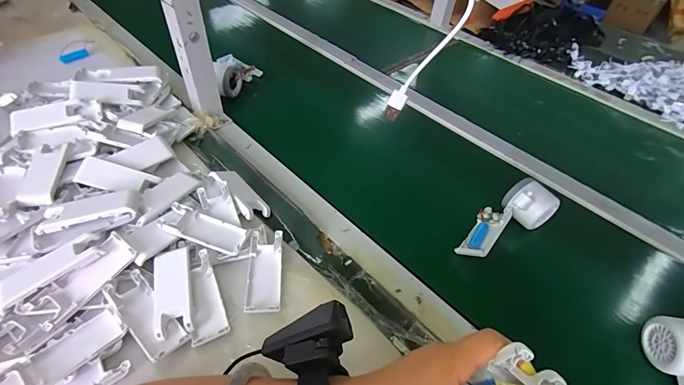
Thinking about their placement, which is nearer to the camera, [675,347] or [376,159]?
[675,347]

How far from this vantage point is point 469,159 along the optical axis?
84.9 centimetres

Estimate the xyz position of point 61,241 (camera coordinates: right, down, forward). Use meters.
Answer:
(-0.312, 0.055, 0.398)

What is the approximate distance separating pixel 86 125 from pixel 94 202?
169 mm

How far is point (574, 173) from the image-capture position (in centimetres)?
73.1

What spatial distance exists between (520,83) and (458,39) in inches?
9.69

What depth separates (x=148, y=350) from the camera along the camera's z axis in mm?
350

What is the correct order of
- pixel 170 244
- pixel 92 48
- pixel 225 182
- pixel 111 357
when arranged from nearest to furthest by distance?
pixel 111 357 → pixel 170 244 → pixel 225 182 → pixel 92 48

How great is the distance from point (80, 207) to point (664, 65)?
3.643ft

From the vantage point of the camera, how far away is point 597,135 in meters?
0.711

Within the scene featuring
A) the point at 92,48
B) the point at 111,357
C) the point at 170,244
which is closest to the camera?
the point at 111,357

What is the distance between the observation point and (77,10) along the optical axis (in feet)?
2.940

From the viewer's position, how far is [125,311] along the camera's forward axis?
37.0cm

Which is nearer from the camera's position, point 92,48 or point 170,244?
point 170,244

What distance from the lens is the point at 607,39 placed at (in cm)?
97.9

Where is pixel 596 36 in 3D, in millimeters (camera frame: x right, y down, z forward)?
(707, -434, 990)

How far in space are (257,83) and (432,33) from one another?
57.0cm

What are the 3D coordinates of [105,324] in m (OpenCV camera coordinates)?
(-0.242, 0.135, 0.365)

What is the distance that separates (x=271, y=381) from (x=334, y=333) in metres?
0.070

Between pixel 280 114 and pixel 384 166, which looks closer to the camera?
pixel 280 114

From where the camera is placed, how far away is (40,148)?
479 mm

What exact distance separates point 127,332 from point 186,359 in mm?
66

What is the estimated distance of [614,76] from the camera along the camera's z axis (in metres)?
0.797
